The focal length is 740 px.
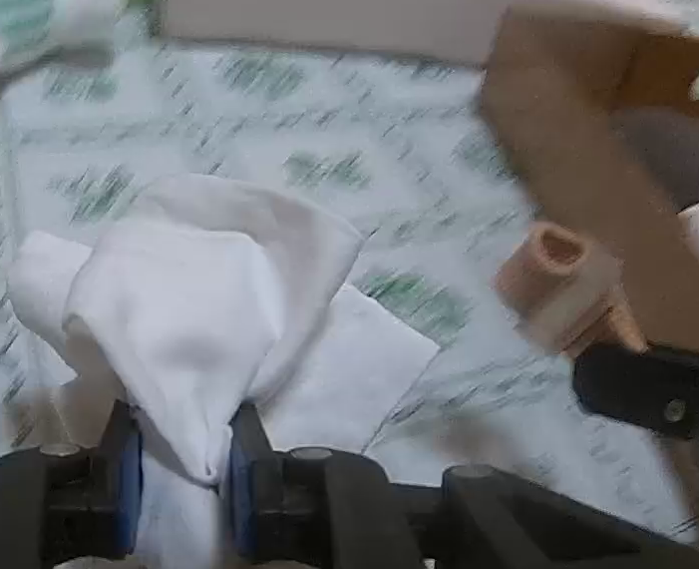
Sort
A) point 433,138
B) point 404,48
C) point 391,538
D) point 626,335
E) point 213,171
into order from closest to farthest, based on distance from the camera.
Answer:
point 391,538 → point 626,335 → point 213,171 → point 433,138 → point 404,48

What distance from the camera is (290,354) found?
161mm

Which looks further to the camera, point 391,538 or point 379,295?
point 379,295

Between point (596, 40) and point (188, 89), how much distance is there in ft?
0.780

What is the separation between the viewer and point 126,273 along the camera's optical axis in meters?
0.141

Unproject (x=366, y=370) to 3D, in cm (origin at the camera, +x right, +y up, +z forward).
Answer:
(0.4, -2.1, 17.9)

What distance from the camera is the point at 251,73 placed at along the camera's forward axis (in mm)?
389

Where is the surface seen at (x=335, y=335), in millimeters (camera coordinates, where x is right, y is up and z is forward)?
(-3, -12, 179)

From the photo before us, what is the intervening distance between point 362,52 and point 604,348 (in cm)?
28.8

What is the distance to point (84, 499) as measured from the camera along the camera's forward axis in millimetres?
98

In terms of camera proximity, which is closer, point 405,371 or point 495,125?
point 405,371

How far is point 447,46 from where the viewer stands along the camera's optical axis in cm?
43.5

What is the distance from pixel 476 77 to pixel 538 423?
0.828ft

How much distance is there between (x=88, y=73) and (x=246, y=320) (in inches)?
10.14

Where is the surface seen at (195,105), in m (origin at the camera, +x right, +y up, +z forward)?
(-0.075, 0.089, 0.358)

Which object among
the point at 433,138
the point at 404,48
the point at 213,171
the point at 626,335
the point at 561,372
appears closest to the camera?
the point at 626,335

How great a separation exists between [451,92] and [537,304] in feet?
0.837

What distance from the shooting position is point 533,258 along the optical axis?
0.197m

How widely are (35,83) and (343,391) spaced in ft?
0.846

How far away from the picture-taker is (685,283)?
0.264 meters

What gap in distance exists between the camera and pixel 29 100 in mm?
328

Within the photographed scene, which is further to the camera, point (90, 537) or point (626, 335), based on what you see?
point (626, 335)

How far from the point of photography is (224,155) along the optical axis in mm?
334
